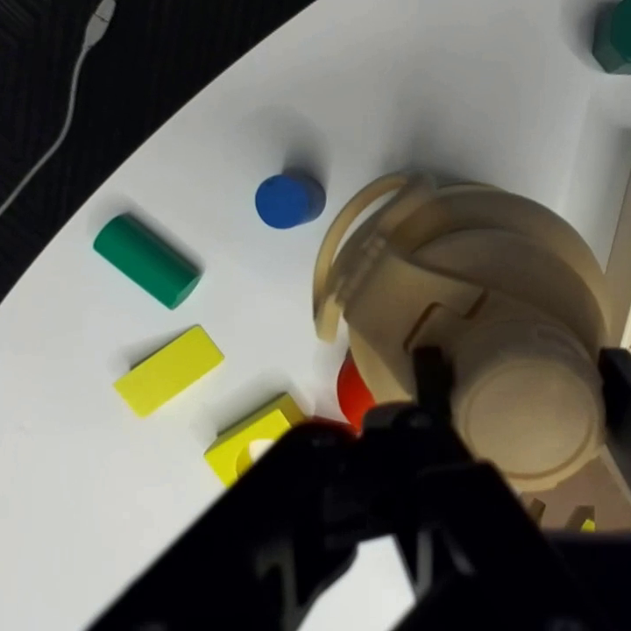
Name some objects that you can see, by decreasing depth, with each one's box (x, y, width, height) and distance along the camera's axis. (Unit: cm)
1. yellow rectangular block: [114, 326, 110, 91]; 41.3 cm
2. green cylinder block: [93, 214, 107, 95]; 38.6 cm

